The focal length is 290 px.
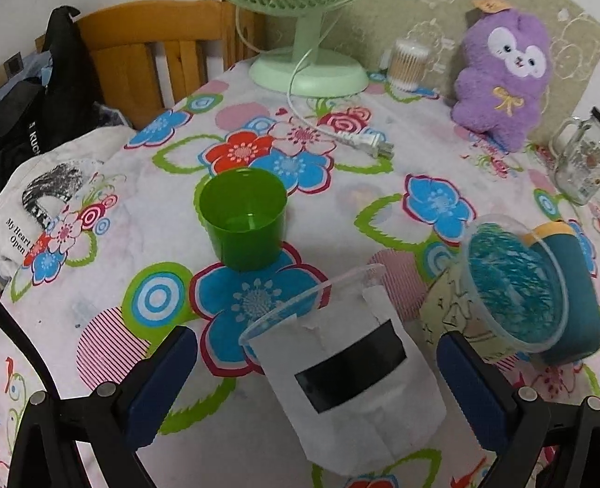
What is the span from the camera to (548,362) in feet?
0.466

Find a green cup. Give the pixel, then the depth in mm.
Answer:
(242, 220), 198 mm

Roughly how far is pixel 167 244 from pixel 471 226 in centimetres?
19.7

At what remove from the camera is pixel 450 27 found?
29.9 cm

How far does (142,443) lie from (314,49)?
43.2 centimetres

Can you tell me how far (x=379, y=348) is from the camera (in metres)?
0.098

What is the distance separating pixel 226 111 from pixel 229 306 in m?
0.234

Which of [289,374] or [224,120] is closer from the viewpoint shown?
[289,374]

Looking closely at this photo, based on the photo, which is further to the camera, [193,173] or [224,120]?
[224,120]

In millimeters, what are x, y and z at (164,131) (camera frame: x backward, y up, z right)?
(-274, 124, -152)

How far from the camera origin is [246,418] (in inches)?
5.29

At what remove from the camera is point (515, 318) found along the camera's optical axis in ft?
0.448

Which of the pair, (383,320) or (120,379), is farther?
(120,379)

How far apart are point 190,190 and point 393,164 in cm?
19.1

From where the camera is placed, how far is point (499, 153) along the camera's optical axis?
0.307 meters

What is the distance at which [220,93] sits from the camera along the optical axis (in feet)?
1.066

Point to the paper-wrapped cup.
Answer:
[350,383]

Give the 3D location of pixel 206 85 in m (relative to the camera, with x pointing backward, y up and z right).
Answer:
(-0.338, 0.218, -0.132)

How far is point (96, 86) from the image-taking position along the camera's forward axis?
585 millimetres
